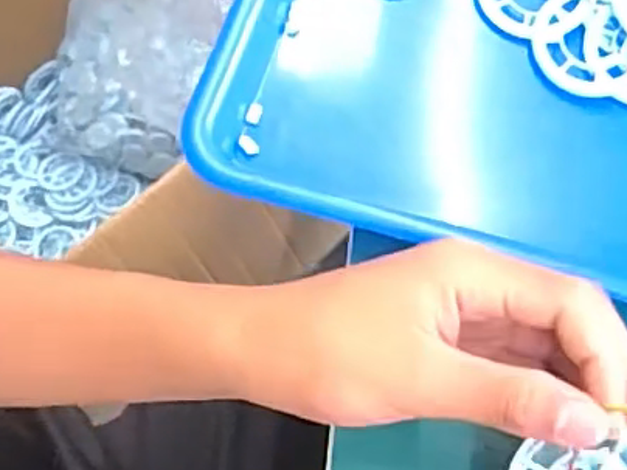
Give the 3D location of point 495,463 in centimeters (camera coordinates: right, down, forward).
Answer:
(7.3, 9.1, 35.0)

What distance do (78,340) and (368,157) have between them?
0.148 m

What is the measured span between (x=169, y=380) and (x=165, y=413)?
0.745 ft

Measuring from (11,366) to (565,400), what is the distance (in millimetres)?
207

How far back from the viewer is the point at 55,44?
3.512 ft

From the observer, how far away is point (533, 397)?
27.9 centimetres

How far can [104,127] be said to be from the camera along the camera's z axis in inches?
40.23

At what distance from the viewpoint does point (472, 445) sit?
352 millimetres

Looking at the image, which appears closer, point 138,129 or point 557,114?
point 557,114

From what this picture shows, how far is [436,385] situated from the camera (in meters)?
0.287

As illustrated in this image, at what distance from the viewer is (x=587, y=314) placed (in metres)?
0.283

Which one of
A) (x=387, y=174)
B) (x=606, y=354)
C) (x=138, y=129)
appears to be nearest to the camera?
(x=606, y=354)

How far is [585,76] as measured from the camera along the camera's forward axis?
0.396m

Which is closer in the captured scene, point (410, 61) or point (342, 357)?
point (342, 357)

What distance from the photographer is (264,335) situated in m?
0.304

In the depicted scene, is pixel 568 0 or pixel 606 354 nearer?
pixel 606 354

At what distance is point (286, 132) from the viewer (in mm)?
400

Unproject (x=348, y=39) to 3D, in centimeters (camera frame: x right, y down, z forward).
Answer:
(1.7, -9.6, 41.9)

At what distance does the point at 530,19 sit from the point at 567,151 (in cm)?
7.1

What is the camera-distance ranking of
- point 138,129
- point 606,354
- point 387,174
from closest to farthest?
1. point 606,354
2. point 387,174
3. point 138,129

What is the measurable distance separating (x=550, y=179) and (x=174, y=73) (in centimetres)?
66.6

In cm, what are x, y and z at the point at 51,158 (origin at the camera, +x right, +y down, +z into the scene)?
(-32.1, -9.5, 109.0)
